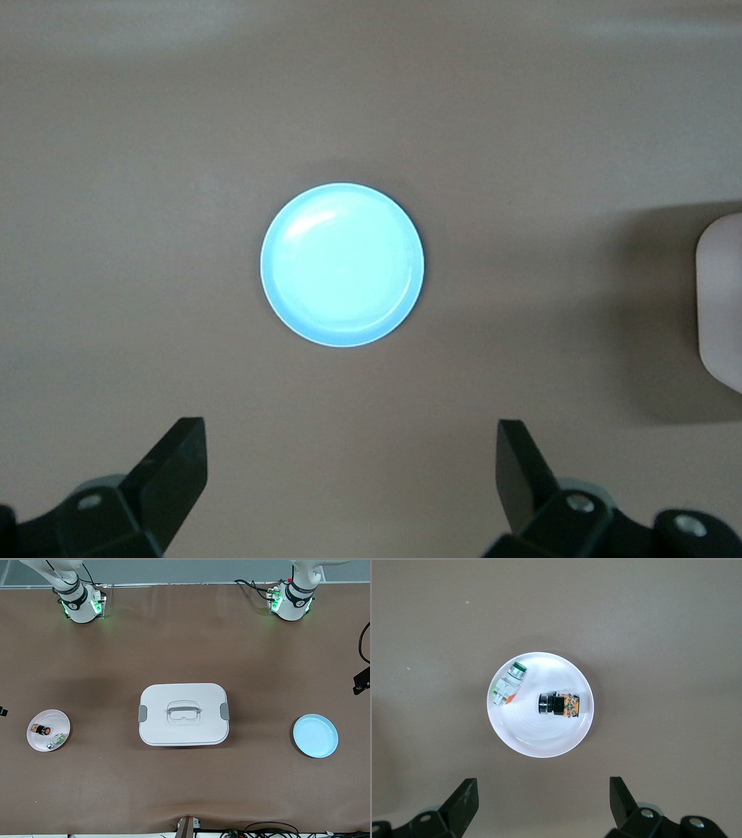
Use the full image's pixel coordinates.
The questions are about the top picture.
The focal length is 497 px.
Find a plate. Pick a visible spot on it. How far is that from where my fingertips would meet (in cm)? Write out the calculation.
Where the fingertips would meet: pixel (351, 447), depth ≈ 16.4 cm
Plate: pixel (344, 265), depth ≈ 57.1 cm
Forward = object depth - fingertip depth = 57.1 - 16.4 = 40.7 cm
Right of the fingertips ≈ -3.3 cm
Down from the fingertips ≈ -5.6 cm
Total distance = √(forward² + right² + down²) = √(40.7² + (-3.3)² + (-5.6)²) = 41.2 cm
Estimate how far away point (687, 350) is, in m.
0.573
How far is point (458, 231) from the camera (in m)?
0.571
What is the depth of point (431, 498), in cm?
58.9
